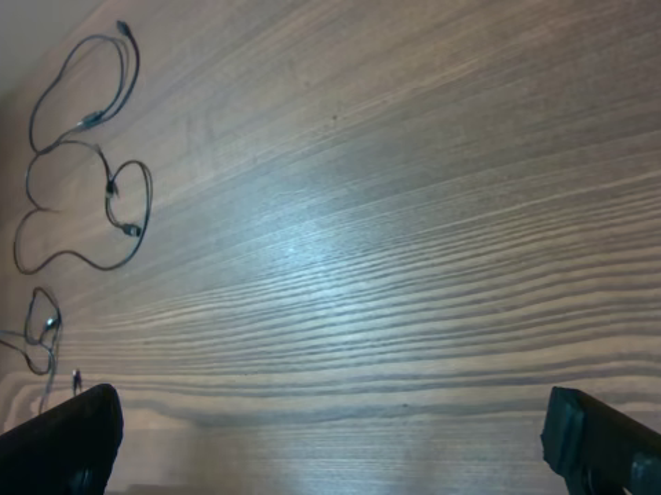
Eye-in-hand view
How far away from the viewer does the surface at (292, 41) sit (m)? Leave out the unit.
0.474
Let me know whether the surface at (211, 341) is farther from the camera than 0.88 m.
no
Could you estimate how far the surface at (3, 425) is from the camera (m)? Leave out the unit.
0.751
Work out how far the surface at (437, 106) is from the camera's viewpoint. Answer in m. Leave out the unit.
0.373
the depth at the surface at (344, 351) (m)? Leave out the unit.
0.399
does the surface at (303, 366) sit further than 0.7 m away from the lens
no
Along the viewing direction, how far away is the surface at (194, 190) (m)? Leave out the unit.
0.537
